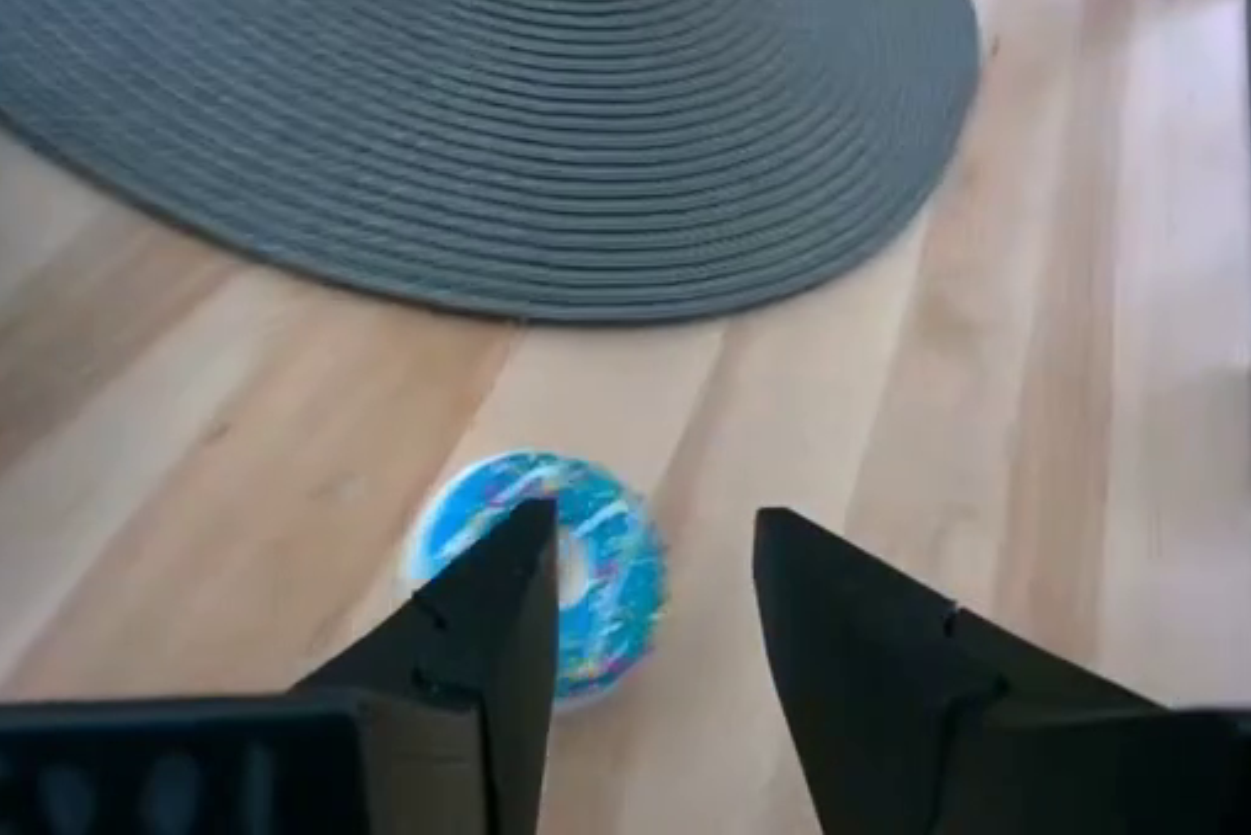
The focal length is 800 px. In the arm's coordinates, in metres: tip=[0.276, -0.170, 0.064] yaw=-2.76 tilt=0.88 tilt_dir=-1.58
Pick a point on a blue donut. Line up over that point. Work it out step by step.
Blue donut: at (626, 565)
Spot straight below the gripper: (518, 614)
Offset right in the image ≈ 0.013 m
Offset up in the image ≈ 0.006 m
Image right, in the arm's axes = (cos(yaw), sin(yaw)) = (cos(-2.76), sin(-2.76)) = (-0.928, -0.372)
Image up, in the arm's axes = (-sin(yaw), cos(yaw)) = (0.372, -0.928)
Move = offset right × image right + offset up × image up = 0.013 × (-0.928, -0.372) + 0.006 × (0.372, -0.928) = (-0.010, -0.010) m
Target = tip + move = (0.276, -0.170) + (-0.010, -0.010) = (0.266, -0.180) m
Length of the move = √((-0.010)² + (-0.010)²) = 0.014 m
Lined up before moving (within 0.02 m)? 0.014 < 0.02, so yes
